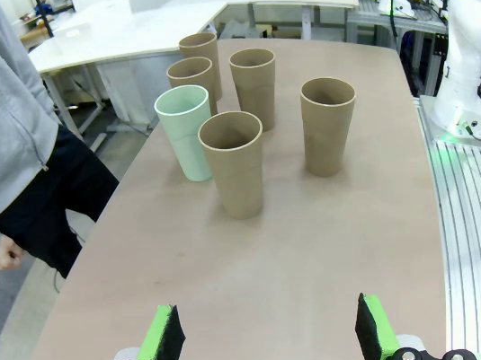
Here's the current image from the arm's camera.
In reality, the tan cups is 7.4 centimeters wide.
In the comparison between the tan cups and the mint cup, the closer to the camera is the tan cups.
